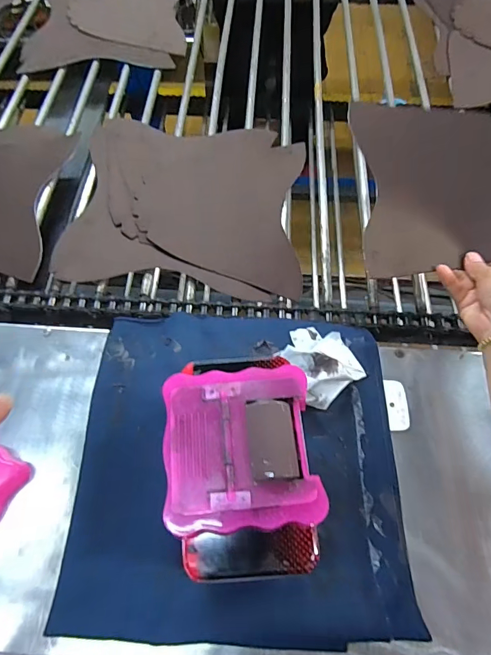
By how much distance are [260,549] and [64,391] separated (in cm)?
26.1

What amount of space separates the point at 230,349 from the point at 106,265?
205 mm

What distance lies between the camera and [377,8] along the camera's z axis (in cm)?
78.3

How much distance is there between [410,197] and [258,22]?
1.621 feet

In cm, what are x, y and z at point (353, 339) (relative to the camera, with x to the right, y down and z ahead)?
(12.2, 1.3, 46.2)

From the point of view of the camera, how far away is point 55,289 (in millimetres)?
502

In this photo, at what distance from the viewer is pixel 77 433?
409mm

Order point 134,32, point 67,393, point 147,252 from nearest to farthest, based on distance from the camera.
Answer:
point 67,393 < point 147,252 < point 134,32

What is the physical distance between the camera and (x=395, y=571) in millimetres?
363

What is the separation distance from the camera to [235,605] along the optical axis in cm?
34.5

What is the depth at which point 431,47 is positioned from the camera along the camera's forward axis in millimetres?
727

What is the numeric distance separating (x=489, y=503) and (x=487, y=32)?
80.6 centimetres

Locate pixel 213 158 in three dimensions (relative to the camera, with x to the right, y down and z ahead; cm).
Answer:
(-4.8, -25.2, 59.5)

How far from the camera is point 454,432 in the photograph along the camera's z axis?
1.394ft

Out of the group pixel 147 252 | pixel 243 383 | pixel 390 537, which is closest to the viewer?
pixel 243 383

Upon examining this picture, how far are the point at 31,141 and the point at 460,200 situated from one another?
2.124 ft

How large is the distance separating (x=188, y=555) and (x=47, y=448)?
0.680 feet

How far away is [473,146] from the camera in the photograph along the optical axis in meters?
0.53

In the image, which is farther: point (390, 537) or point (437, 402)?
point (437, 402)

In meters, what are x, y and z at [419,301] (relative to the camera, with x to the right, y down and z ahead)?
(0.214, -0.033, 0.505)

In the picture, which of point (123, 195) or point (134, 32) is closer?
point (123, 195)

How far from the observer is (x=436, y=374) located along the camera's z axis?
17.47 inches

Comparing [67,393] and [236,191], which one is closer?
[67,393]
